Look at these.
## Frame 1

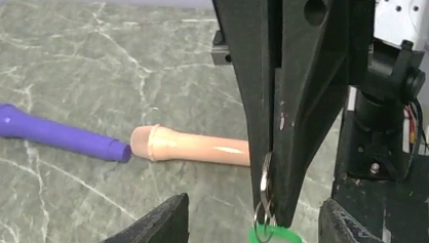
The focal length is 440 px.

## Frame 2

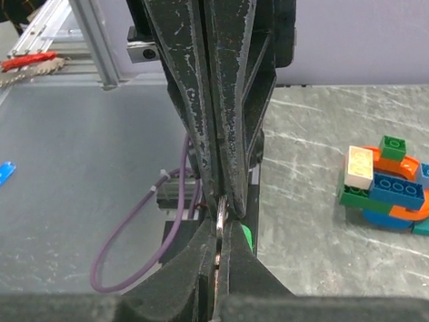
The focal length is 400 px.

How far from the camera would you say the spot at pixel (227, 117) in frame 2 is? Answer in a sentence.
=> The spot at pixel (227, 117) in frame 2 is at a depth of 13.3 cm.
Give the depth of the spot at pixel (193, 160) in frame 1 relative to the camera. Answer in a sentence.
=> Along the camera's viewing axis, the spot at pixel (193, 160) in frame 1 is 60.3 cm out.
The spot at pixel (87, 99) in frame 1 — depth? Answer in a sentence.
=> The distance between the lens and the spot at pixel (87, 99) in frame 1 is 72.8 cm.
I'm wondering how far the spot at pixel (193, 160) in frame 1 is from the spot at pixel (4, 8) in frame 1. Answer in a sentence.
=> In the real scene, the spot at pixel (4, 8) in frame 1 and the spot at pixel (193, 160) in frame 1 are separated by 57.9 cm, point to point.
